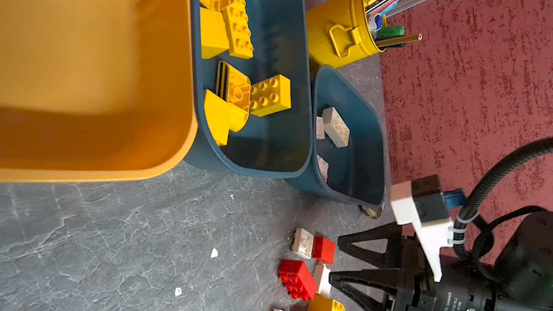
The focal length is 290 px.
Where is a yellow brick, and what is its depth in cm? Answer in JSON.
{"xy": [270, 92], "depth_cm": 33.3}
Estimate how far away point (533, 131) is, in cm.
65.8
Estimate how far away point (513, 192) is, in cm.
68.4
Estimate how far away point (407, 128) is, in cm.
81.7
